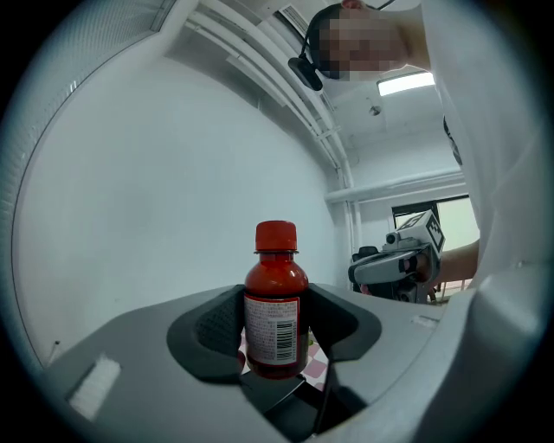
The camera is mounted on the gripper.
> Which has the lower depth value, point (241, 124) or point (208, 262)?
point (208, 262)
> Let me know the depth of point (249, 144). Answer in inches. Number only.
36.0
> Okay, how far behind the bottle at pixel (275, 304) does point (299, 169) sit, in inches? Number only.
54.6
